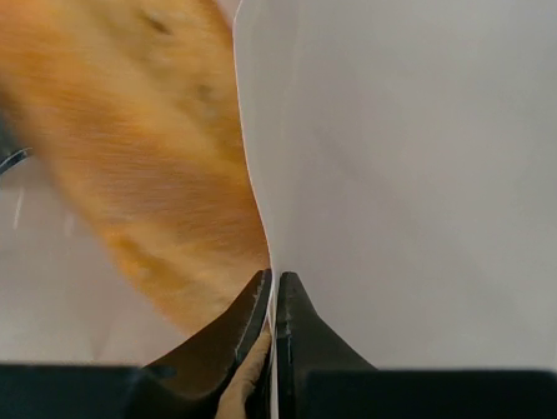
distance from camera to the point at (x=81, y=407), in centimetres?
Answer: 3.3cm
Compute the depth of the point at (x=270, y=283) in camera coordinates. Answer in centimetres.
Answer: 13.5cm
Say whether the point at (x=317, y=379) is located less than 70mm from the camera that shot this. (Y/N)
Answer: Y
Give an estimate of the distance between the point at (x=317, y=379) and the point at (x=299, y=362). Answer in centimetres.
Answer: 4.9cm
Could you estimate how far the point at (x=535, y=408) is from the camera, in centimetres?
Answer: 3.2cm
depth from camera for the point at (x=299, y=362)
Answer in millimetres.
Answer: 81mm
